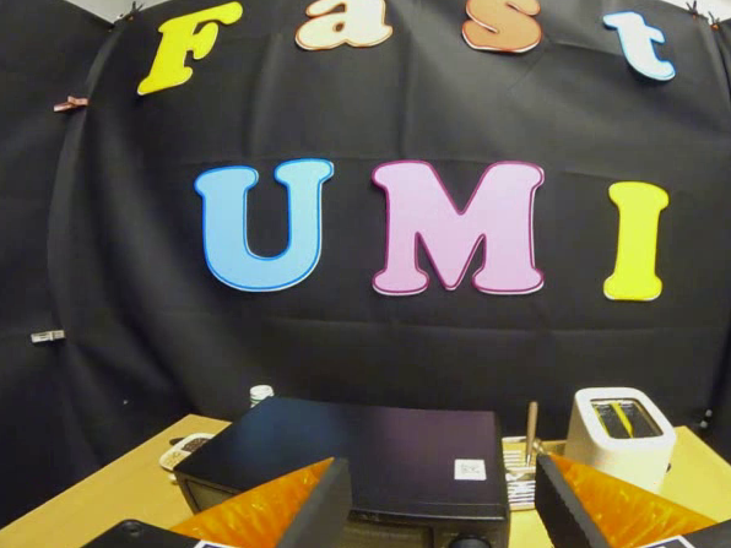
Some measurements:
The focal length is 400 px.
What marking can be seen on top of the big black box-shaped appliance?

There is a small white label with dark printing near its front right corner.

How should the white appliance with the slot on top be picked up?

Grip it firmly by its outer sides and keep the fingers out of the slot on top.

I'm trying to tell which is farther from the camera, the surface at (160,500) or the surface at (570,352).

surface at (570,352)

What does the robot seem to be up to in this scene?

Probably a tabletop kitchen task

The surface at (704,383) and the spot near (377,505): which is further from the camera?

surface at (704,383)

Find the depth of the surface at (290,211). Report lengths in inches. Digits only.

34.7

